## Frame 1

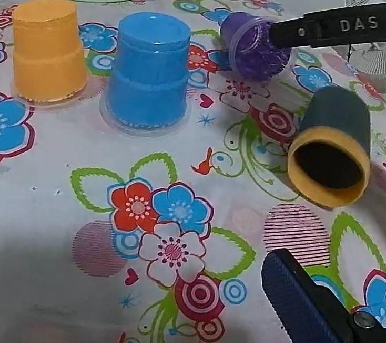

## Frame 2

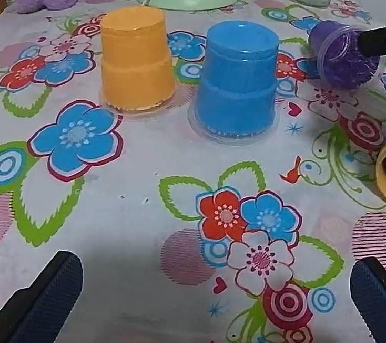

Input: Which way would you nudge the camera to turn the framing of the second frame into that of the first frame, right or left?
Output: right
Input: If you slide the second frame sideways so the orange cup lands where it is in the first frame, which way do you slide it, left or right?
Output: left
